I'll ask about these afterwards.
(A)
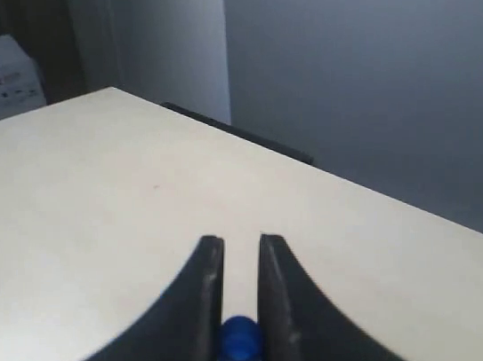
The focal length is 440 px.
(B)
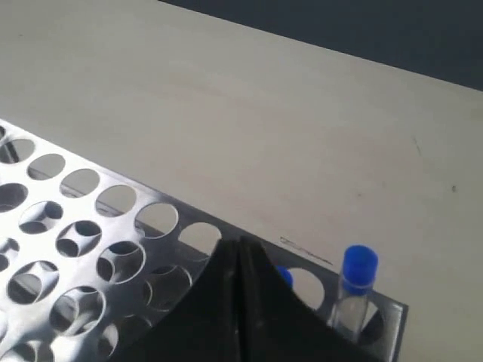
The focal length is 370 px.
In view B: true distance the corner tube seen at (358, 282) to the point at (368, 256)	10 mm.
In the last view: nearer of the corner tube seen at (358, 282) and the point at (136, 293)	The corner tube seen at (358, 282).
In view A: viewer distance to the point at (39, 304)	457 mm.
